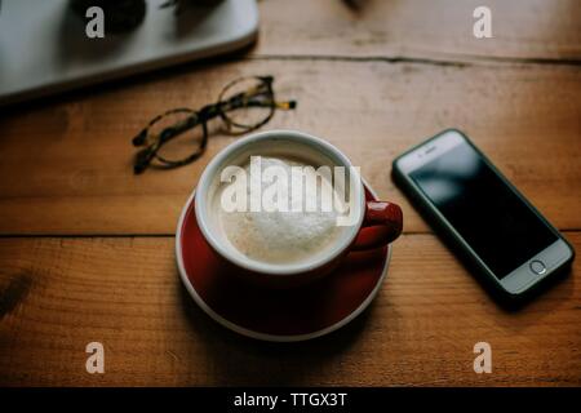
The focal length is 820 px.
Grasp planning: width of the red saucer?

Around 13.1 centimetres, I'd say.

What length does the eyeglasses have?

I'd put the eyeglasses at 12.2 centimetres.

The coffee drink less wide than 6 centimetres?

no

wondering how long the smartphone near <482, 213> is

Roughly 14.0 centimetres at its longest.

Give your best guess for how wide the smartphone near <482, 213> is.

It's about 6.1 centimetres across.

